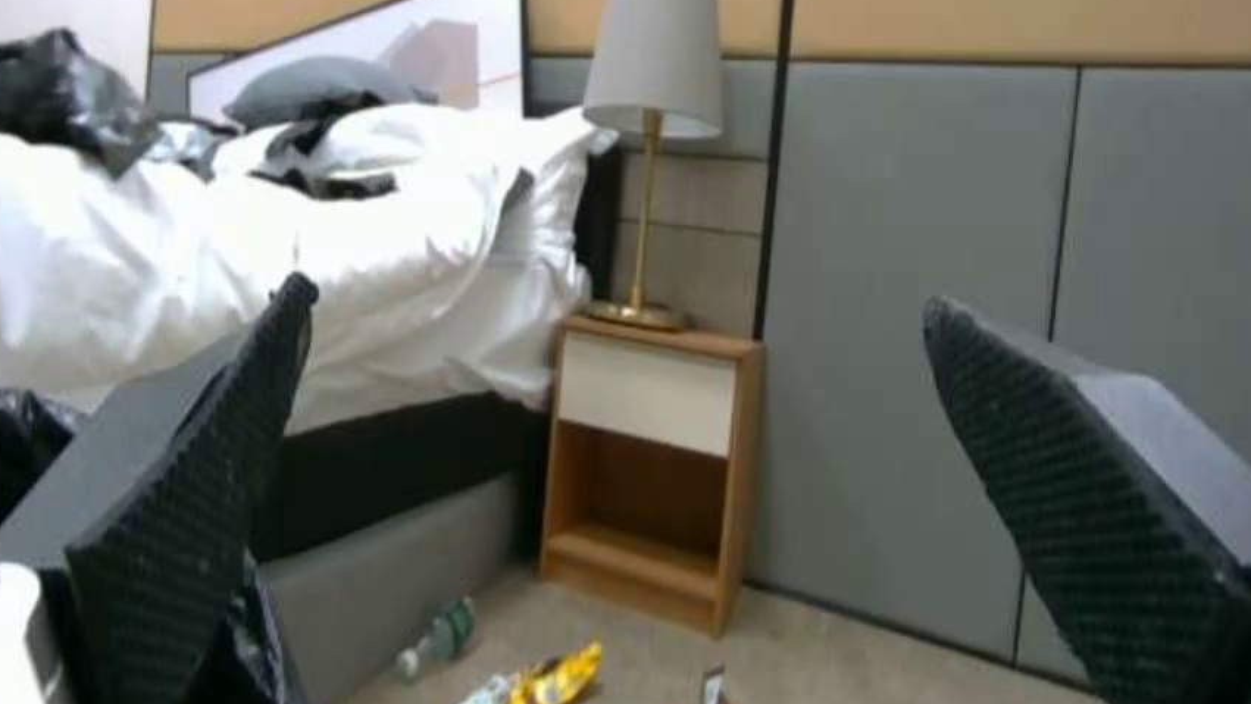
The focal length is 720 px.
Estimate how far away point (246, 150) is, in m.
1.337
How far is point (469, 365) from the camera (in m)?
1.170
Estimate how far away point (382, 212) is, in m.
1.002
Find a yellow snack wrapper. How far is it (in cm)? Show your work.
Pixel: (549, 685)
Edges: (508, 703), (598, 669)
Size in the image = √((598 - 508)² + (703 - 669)²) = 96 px
Physical size ≈ 14.3 cm
Distance from the camera = focal length · physical size / size in the image = 720 · 14.3 / 96 = 107.2 cm
